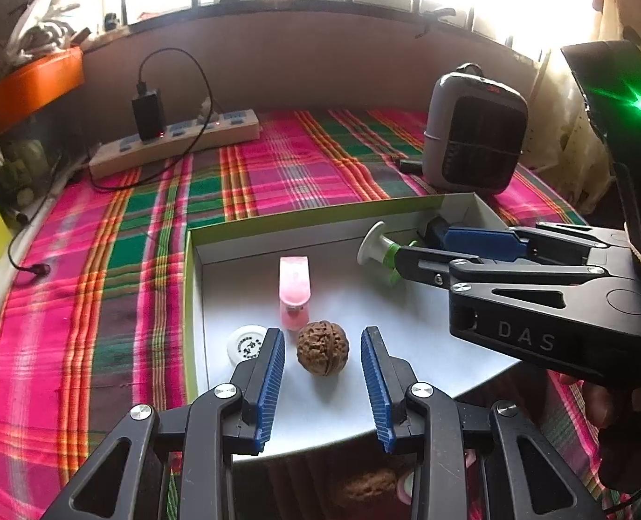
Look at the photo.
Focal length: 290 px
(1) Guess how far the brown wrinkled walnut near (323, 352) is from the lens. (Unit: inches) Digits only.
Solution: 5.4
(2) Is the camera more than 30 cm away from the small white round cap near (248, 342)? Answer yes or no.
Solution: no
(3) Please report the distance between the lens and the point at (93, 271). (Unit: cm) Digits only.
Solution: 19.1
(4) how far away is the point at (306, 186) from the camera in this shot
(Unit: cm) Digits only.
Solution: 28.0
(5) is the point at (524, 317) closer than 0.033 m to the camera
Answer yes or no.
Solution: no
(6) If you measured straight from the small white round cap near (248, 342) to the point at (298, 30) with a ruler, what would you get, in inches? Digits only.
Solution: 19.9
